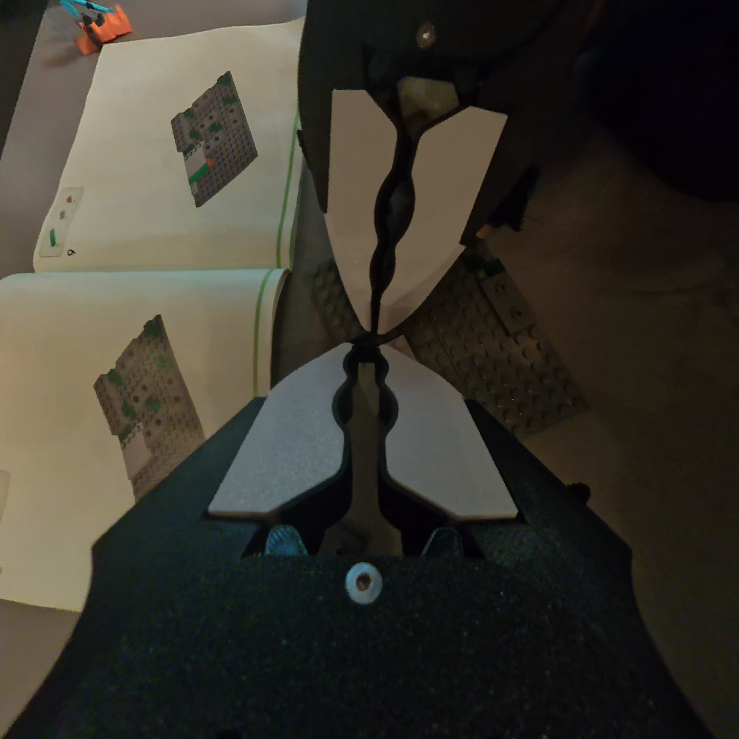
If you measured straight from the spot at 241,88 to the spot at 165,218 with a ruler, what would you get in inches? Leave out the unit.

4.3

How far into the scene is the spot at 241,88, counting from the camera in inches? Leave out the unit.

8.6

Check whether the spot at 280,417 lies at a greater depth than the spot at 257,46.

no

